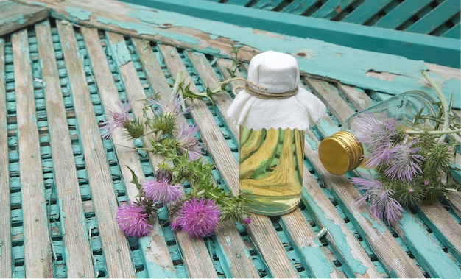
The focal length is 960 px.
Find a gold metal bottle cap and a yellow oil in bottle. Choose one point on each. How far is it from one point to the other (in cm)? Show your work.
Gold metal bottle cap: at (340, 152), depth ≈ 97.9 cm
Yellow oil in bottle: at (272, 168), depth ≈ 94.1 cm
Gap in the image plane ≈ 7.3 cm
Depth gap = 97.9 - 94.1 = 3.8 cm
Distance = sqrt(gap in the image plane^2 + depth gap^2) = sqrt(7.3^2 + 3.8^2) = 8.2 cm
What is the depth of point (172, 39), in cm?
132.7
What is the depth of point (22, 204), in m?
0.963
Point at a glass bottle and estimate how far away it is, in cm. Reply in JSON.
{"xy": [273, 132], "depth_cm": 93.2}
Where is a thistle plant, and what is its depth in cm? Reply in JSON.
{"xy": [172, 171], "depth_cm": 95.7}
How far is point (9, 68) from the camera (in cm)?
126.1
